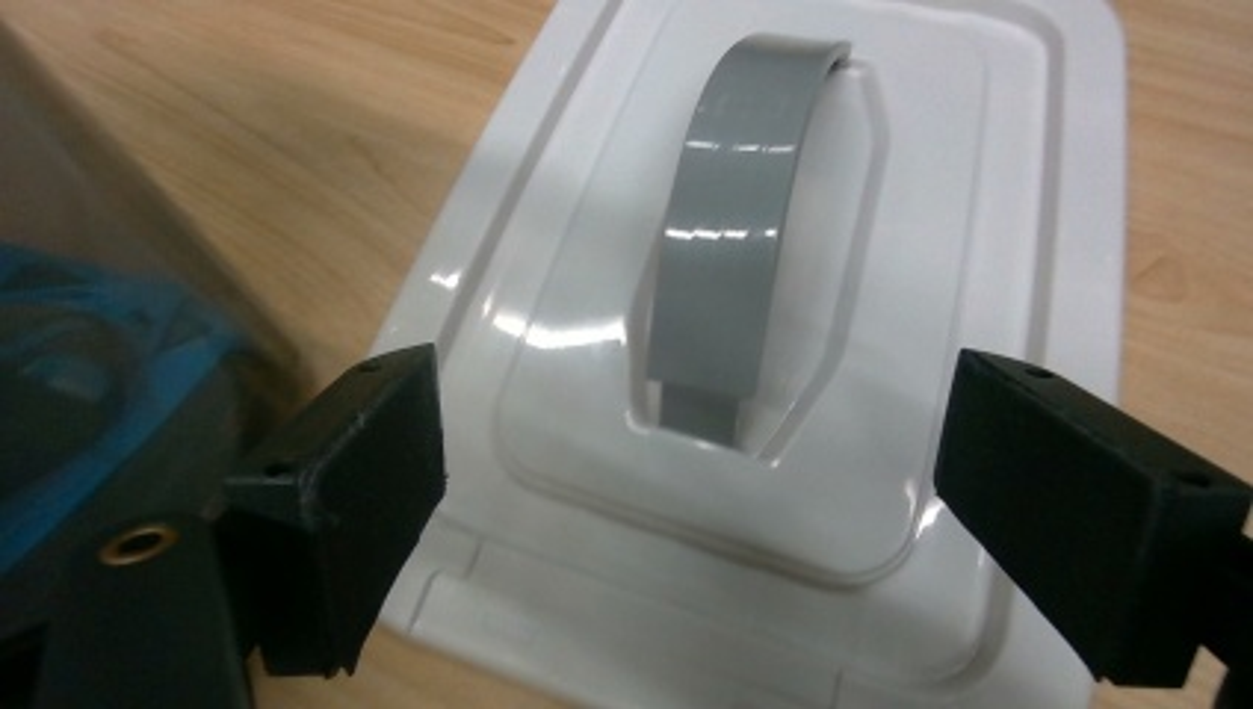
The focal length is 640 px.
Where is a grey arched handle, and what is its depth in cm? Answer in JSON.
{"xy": [746, 131], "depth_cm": 13.3}
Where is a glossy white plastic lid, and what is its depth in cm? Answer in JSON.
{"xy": [663, 568], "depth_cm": 14.5}
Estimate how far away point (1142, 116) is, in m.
0.187
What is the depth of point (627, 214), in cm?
18.4
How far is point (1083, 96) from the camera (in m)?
0.179
